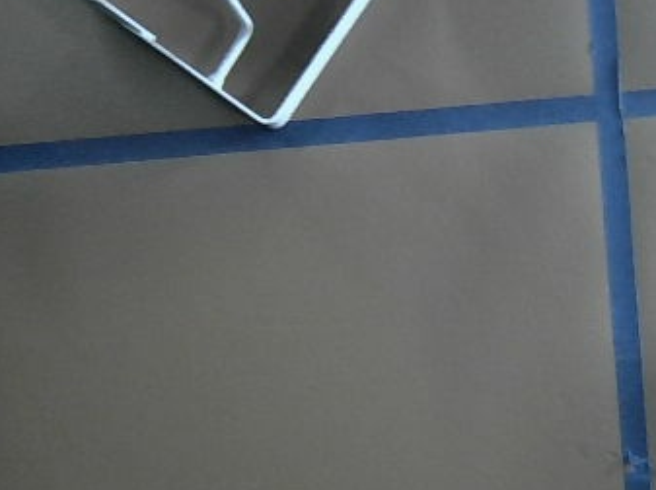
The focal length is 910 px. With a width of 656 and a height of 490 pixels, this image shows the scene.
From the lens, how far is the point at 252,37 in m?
0.338

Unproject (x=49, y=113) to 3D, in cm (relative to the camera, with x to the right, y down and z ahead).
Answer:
(-10.0, -4.7, 34.7)

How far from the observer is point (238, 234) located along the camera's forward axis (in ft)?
1.112

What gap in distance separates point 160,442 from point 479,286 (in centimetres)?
13.1

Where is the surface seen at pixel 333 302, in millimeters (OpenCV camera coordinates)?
(2, 21, 335)

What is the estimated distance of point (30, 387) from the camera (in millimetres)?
346

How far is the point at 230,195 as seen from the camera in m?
0.339

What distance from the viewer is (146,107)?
0.343m

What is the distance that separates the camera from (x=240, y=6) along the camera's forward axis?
1.103 ft

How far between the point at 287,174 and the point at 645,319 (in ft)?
0.466

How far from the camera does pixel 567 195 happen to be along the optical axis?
0.326m

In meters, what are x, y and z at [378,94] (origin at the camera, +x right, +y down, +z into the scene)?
(0.019, -0.055, 0.335)

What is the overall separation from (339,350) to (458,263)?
0.054 metres

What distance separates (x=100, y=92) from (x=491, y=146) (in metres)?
0.143

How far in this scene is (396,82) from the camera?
1.096 feet

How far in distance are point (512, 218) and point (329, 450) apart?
0.109 meters

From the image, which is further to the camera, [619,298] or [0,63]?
[0,63]

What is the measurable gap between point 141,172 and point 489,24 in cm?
13.8

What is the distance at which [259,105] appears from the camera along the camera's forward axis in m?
0.337

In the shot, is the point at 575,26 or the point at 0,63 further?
the point at 0,63
